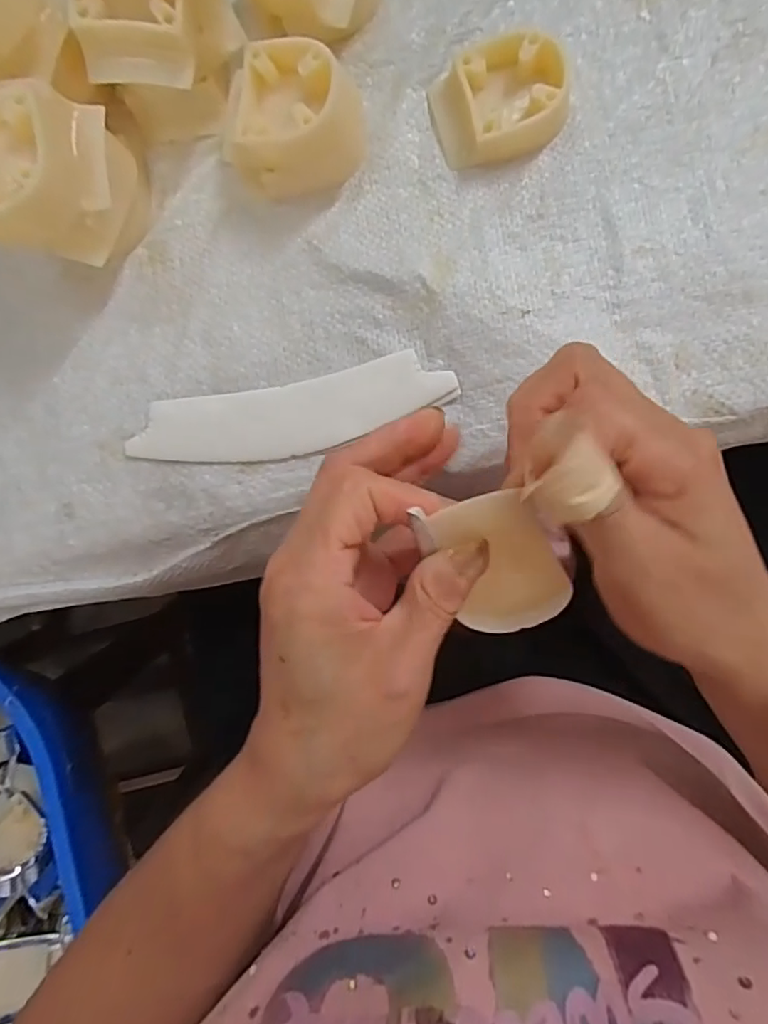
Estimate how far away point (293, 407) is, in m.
0.270
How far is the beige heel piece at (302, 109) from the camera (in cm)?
26.1
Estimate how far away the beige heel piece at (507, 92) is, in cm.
26.7
